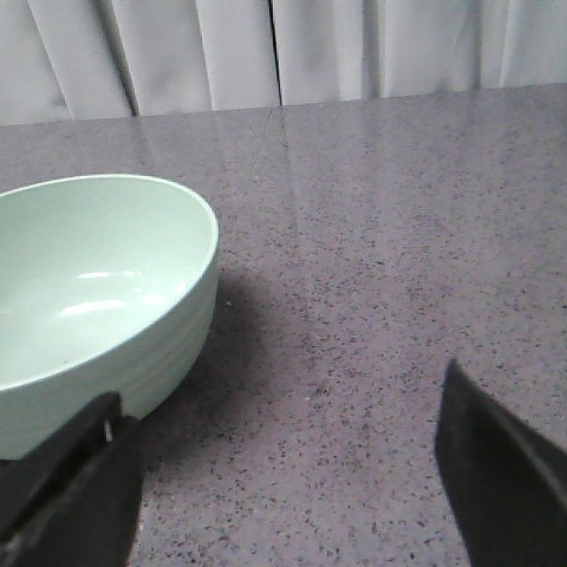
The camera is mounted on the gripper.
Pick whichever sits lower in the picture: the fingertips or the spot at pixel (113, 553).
the spot at pixel (113, 553)
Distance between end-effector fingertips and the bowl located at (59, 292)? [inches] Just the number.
12.8
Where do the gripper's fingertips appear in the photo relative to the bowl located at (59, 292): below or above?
below
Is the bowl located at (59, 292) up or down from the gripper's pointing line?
down
